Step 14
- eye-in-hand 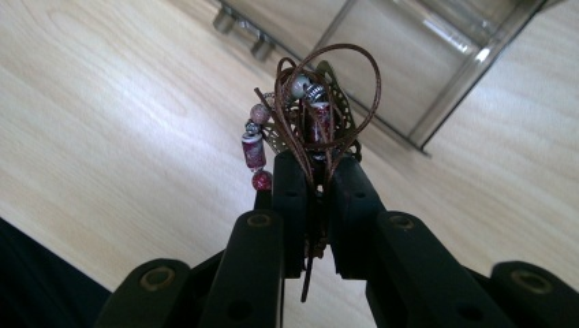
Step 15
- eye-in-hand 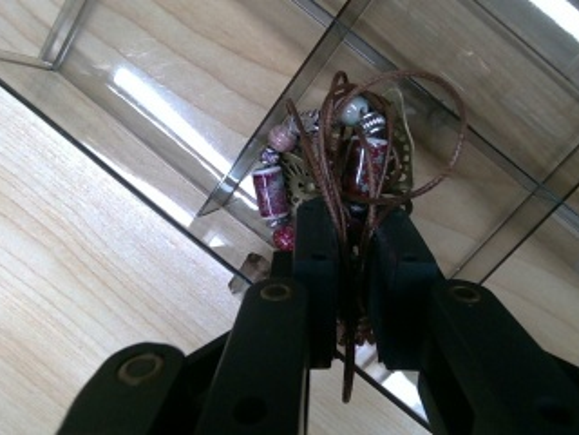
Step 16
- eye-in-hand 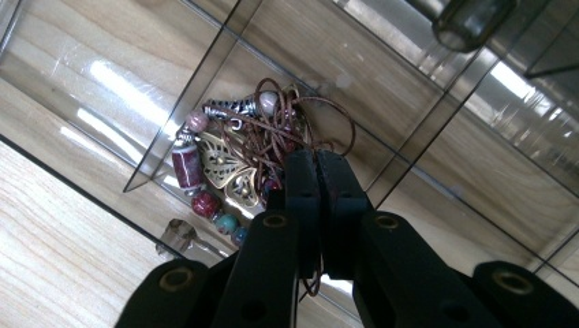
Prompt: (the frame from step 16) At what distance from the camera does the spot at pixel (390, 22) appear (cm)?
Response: ~10.5 centimetres

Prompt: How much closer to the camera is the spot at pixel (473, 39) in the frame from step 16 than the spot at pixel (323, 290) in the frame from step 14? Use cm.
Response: 13.9 centimetres

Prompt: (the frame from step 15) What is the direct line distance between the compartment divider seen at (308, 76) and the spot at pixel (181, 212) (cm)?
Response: ~6.1 centimetres

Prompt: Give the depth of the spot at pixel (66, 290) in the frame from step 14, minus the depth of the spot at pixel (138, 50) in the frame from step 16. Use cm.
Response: 11.4 centimetres

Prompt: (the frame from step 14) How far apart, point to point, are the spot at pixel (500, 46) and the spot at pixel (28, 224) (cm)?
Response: ~31.7 centimetres

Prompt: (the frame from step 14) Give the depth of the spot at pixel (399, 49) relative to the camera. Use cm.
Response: ~16.7 centimetres

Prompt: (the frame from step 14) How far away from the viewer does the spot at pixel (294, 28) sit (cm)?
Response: ~16.9 centimetres

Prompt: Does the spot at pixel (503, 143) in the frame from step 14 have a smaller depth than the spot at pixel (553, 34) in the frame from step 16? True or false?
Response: False

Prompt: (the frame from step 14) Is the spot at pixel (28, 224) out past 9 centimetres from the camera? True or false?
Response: True

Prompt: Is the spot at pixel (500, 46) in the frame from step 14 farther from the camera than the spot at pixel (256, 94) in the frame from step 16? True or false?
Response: True

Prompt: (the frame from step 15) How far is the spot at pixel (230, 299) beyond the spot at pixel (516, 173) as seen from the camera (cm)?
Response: ~2.7 centimetres

